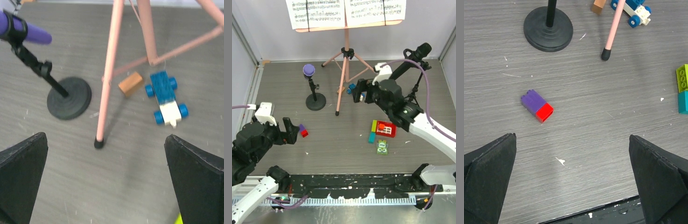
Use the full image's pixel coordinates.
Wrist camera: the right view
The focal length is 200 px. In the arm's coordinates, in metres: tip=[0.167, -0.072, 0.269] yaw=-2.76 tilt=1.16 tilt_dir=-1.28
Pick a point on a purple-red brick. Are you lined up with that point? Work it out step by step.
Purple-red brick: pixel (537, 106)
Going straight down, the gripper lands at: (546, 158)
Gap right in the image ~ -0.023 m
Gap up in the image ~ 0.095 m
Image right, in the arm's axes = (cos(yaw), sin(yaw)) = (cos(-2.76), sin(-2.76)) = (-0.928, -0.372)
Image up, in the arm's axes = (-sin(yaw), cos(yaw)) = (0.372, -0.928)
Move = gap right * image right + gap up * image up = -0.023 * (-0.928, -0.372) + 0.095 * (0.372, -0.928) = (0.057, -0.080) m
New position = tip + move = (0.167, -0.072) + (0.057, -0.080) = (0.224, -0.152) m
Length of the move = sqrt(0.057**2 + (-0.080)**2) = 0.098 m
Lined up (within 0.02 m)? 0.098 >= 0.02, so no
